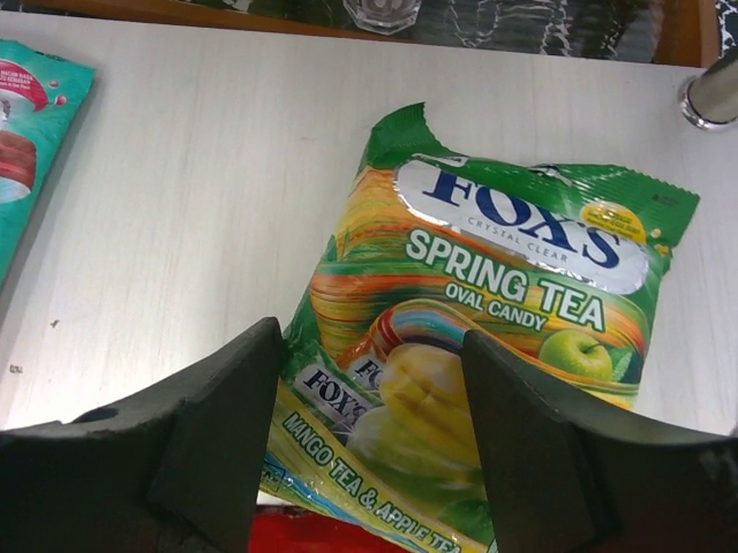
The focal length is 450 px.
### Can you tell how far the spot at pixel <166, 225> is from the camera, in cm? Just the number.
18.1

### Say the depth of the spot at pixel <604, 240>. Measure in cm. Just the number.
16.0

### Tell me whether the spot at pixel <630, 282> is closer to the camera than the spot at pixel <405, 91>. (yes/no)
Yes

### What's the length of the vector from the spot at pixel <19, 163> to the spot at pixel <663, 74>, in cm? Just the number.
28.1

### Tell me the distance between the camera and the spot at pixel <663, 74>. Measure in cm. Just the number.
21.5

